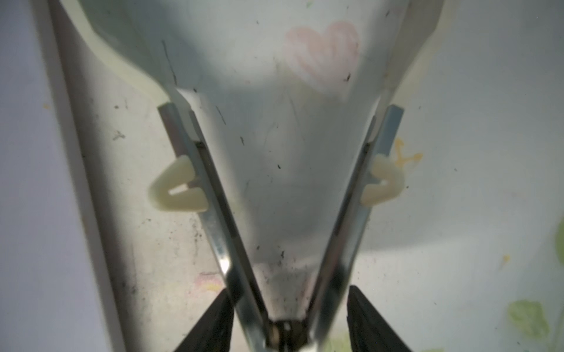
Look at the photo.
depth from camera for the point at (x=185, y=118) ~3.3 in
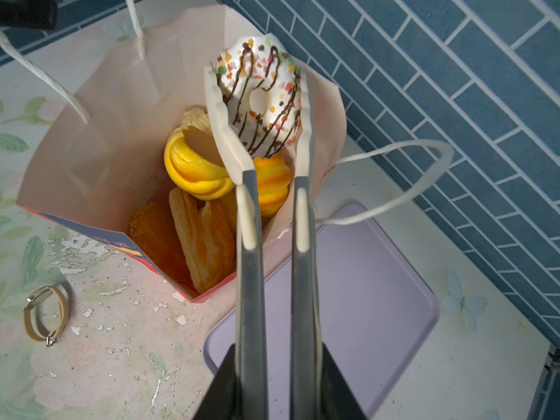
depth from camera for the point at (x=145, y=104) ~8.0 in
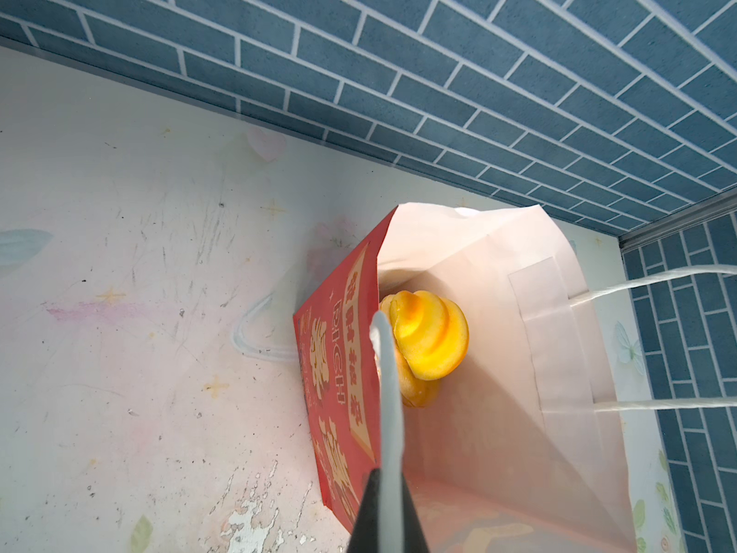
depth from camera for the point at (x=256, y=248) ~15.9 in
